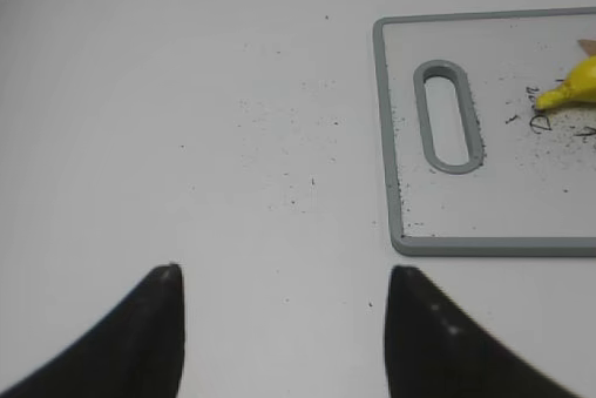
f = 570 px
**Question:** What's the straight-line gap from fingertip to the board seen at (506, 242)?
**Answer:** about 0.279 m

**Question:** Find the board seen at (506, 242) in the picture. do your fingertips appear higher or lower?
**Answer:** lower

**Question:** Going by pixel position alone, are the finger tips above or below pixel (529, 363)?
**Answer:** above

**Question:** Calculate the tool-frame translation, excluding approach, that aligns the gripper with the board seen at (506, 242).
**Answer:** right by 0.140 m, down by 0.104 m

